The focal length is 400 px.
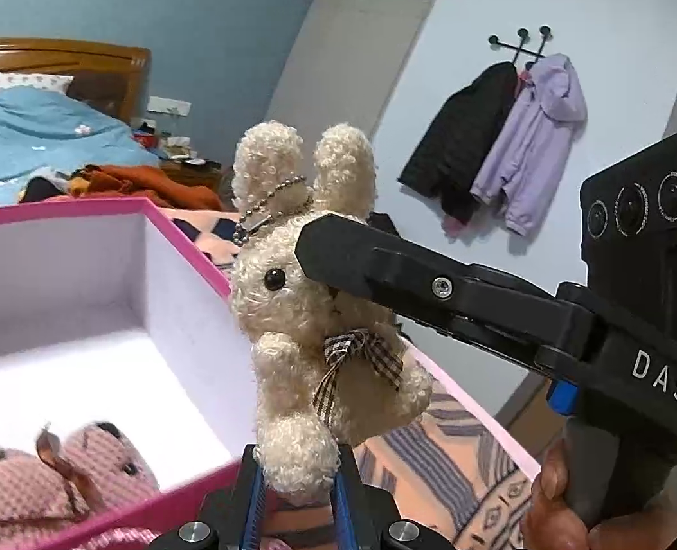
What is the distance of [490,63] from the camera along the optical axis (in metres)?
1.38

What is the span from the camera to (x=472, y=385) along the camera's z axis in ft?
4.76

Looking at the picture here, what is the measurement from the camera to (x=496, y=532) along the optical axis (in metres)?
0.27

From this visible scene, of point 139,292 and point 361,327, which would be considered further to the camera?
point 139,292

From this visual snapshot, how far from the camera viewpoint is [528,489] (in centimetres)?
33.1

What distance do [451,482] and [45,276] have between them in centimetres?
38.3

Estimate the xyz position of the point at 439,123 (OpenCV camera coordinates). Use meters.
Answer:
(0.408, -0.621, 1.487)

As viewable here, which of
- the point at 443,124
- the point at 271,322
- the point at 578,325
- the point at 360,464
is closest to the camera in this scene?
the point at 578,325

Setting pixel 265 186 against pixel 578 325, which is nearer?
pixel 578 325

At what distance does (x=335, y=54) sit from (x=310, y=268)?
2146mm

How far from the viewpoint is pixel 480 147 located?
130.4 centimetres

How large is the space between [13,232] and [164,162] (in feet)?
5.58

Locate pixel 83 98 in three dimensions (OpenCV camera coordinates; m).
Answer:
(-1.143, -0.910, 1.463)

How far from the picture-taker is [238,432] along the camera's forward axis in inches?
9.00

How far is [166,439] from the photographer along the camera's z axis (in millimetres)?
226

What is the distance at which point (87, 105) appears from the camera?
136.0 centimetres

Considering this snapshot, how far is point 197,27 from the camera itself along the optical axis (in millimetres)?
1720

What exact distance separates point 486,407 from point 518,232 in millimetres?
667

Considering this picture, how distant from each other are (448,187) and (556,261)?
46.5 centimetres

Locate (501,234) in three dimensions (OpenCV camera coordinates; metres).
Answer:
(0.598, -0.168, 1.383)

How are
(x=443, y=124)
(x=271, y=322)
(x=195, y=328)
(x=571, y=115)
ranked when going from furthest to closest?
(x=443, y=124)
(x=571, y=115)
(x=195, y=328)
(x=271, y=322)

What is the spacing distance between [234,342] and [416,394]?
135 mm
